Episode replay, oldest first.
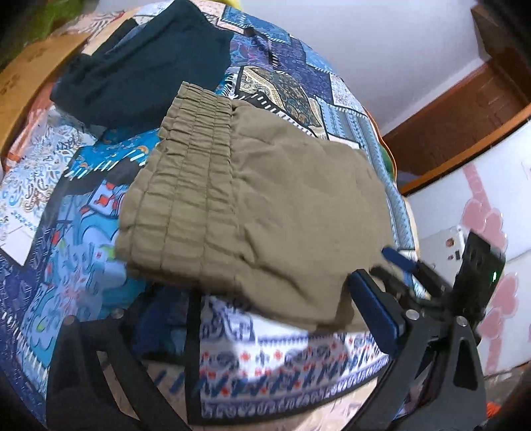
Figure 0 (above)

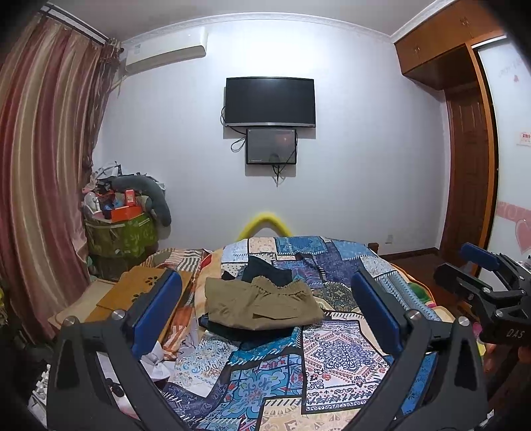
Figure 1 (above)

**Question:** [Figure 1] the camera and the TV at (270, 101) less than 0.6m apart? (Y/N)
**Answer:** N

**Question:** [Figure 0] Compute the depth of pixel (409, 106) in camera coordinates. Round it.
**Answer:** 1.62m

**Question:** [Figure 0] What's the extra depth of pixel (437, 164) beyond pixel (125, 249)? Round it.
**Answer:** 1.38m

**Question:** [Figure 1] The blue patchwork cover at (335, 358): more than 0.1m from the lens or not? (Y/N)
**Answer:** Y

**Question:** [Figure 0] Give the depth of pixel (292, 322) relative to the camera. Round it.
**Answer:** 0.10m

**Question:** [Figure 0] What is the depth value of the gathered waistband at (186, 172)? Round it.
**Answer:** 0.09m

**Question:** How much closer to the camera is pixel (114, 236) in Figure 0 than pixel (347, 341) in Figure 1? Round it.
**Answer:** 0.29m

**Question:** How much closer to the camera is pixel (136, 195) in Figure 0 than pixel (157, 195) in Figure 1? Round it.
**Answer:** 1.43m

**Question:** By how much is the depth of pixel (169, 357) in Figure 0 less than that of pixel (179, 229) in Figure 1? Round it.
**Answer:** 1.65m

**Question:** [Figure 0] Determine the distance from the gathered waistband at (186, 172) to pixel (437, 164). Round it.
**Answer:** 2.24m

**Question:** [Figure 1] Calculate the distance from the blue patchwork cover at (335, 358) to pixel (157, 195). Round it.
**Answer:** 1.63m

